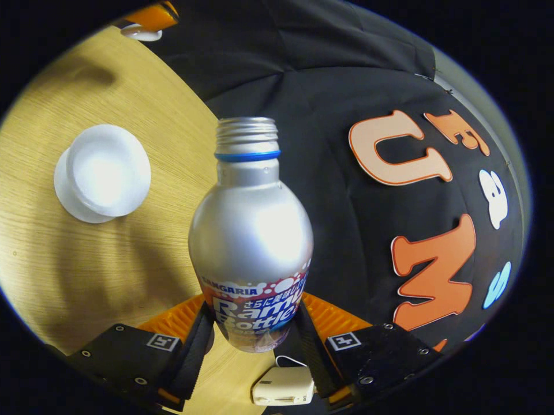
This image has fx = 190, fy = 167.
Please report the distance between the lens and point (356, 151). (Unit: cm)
Close to 44 cm.
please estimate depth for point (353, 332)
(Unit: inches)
The depth is 3 in.
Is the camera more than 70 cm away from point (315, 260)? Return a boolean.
False
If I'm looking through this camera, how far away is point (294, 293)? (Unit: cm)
It's about 9 cm away.
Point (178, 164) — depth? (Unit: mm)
Point (178, 164) sits about 299 mm away.
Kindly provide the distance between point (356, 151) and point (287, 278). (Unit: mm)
Around 460 mm.
